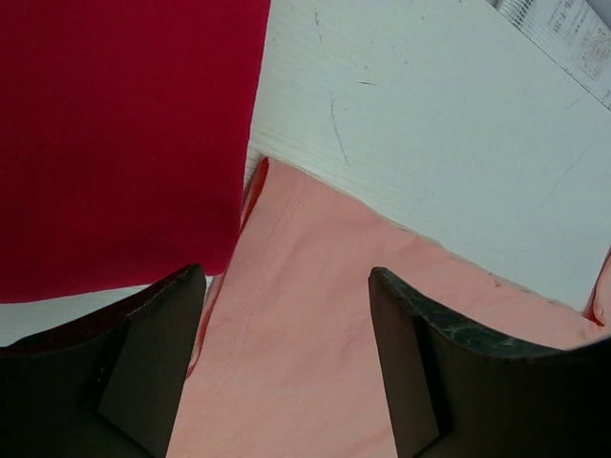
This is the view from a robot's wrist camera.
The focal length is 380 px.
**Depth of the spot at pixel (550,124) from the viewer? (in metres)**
Close to 0.293 m.

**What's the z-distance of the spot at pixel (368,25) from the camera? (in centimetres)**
The depth is 20.8 cm.

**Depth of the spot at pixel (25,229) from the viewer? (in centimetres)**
I'd say 14.4 cm.

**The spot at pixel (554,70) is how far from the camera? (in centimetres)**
27.9 cm, roughly.

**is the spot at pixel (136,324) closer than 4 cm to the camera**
nope

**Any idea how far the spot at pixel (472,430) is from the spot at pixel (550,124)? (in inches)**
Best guess: 12.1 in.

